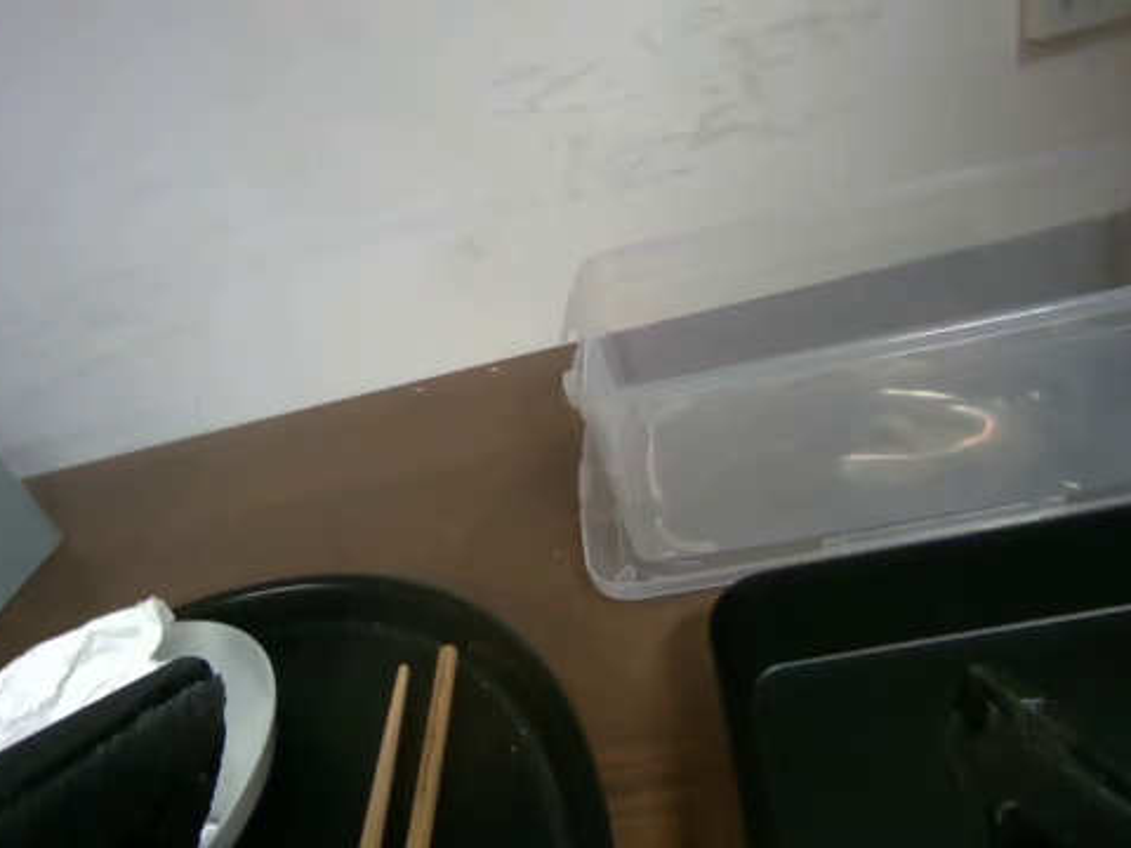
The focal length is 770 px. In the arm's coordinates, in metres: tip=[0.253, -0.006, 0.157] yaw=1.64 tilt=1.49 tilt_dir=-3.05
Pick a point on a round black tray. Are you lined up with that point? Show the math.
Round black tray: pixel (342, 625)
Spot straight below the gripper: below the picture
Offset right in the picture ≈ -0.166 m
Offset up in the picture ≈ 0.215 m
Picture right, in the arm's axes = (cos(yaw), sin(yaw)) = (cos(1.64), sin(1.64)) = (-0.069, 0.998)
Picture up, in the arm's axes = (-sin(yaw), cos(yaw)) = (-0.998, -0.069)
Move = offset right × picture right + offset up × picture up = -0.166 × (-0.069, 0.998) + 0.215 × (-0.998, -0.069) = (-0.203, -0.181) m
Goal = tip + move = (0.253, -0.006) + (-0.203, -0.181) = (0.050, -0.187) m
Distance to move = √((-0.203)² + (-0.181)²) = 0.272 m
Lined up (within 0.02 m)? 0.272 ≥ 0.02, so no
